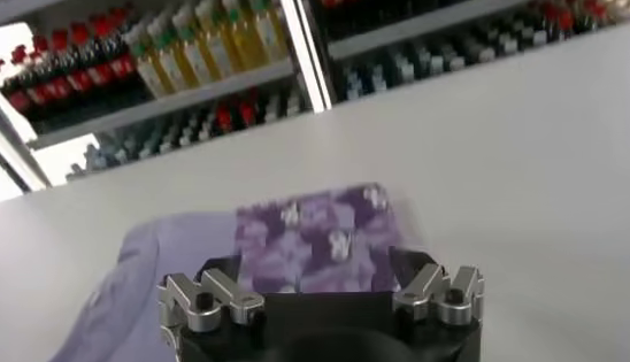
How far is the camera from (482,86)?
478 millimetres

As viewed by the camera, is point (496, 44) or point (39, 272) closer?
point (39, 272)

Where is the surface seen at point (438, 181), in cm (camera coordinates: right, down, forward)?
(11.9, 0.0, 36.9)

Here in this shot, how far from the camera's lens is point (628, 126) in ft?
1.151

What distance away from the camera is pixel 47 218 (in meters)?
0.549

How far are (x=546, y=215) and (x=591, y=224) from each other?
0.029 m

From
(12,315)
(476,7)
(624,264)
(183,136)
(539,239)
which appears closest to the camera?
(624,264)

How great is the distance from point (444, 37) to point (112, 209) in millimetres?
1100

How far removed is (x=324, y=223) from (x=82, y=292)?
0.270 meters

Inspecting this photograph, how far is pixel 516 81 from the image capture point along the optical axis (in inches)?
18.39

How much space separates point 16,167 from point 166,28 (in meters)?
0.661

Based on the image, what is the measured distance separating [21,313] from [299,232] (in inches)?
12.51

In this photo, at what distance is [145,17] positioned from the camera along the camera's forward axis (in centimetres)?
113.0

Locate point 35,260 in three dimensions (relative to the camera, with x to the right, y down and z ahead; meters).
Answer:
(-0.355, 0.100, 0.473)

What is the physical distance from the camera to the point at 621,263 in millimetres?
256

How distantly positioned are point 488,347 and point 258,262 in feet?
0.620

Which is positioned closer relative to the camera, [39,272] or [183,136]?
[39,272]

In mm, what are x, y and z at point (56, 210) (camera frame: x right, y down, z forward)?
(-387, 45, 560)

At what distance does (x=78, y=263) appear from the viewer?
0.437m

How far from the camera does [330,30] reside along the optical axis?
1.015 metres

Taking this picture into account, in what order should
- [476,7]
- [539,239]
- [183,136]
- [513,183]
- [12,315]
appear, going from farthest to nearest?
[183,136] > [476,7] > [12,315] > [513,183] > [539,239]

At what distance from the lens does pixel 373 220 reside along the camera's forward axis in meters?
0.340

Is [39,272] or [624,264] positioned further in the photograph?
[39,272]
